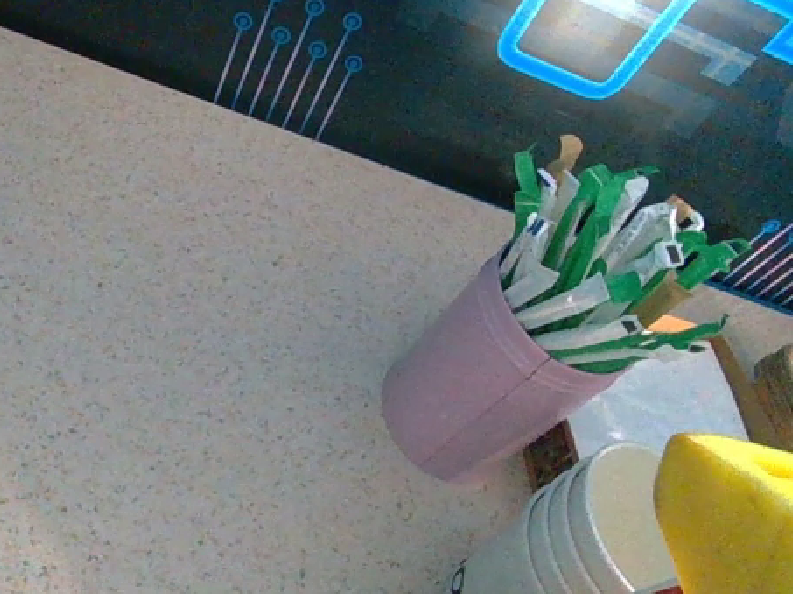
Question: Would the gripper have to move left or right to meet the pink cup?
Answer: right

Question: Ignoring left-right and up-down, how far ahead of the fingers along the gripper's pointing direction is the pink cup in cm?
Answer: 26.0

